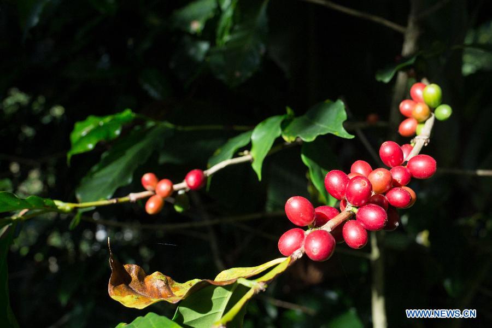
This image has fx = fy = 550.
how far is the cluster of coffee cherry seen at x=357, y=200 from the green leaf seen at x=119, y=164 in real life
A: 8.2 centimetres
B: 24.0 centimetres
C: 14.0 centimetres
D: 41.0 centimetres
B
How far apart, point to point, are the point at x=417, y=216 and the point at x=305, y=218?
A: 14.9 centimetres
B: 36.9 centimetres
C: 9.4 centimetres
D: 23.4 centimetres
B
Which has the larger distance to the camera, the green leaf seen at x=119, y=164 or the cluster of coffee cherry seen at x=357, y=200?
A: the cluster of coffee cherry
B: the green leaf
B
